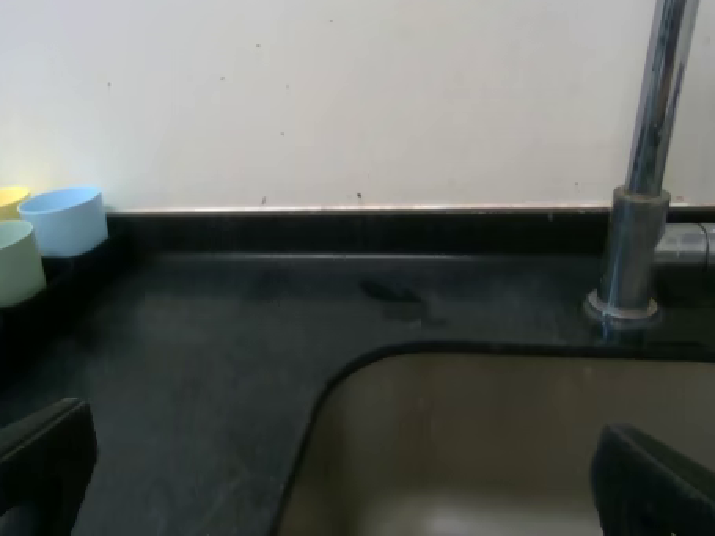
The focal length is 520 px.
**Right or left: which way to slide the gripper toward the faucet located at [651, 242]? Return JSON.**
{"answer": "right"}

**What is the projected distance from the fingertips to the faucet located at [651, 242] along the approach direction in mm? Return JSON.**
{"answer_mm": 259}

